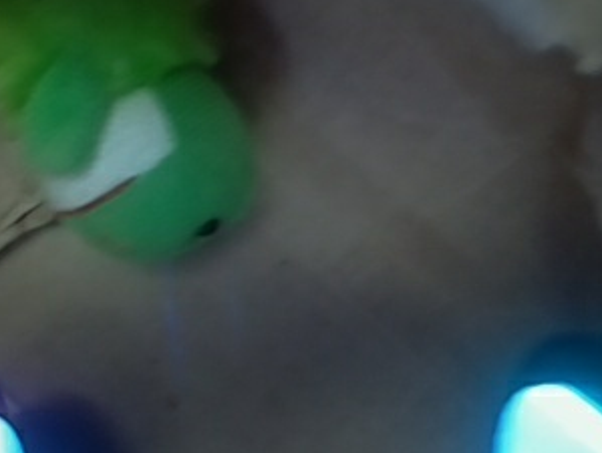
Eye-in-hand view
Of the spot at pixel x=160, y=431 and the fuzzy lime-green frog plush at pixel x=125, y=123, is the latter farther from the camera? no
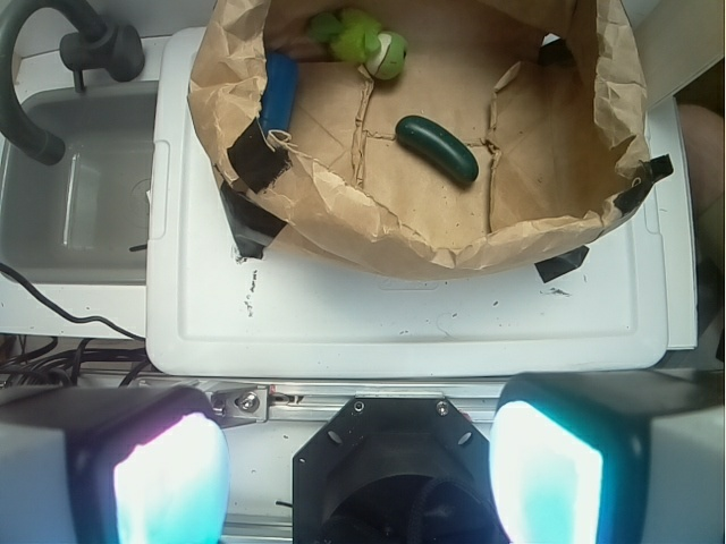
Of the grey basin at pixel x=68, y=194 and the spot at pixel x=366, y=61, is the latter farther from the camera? no
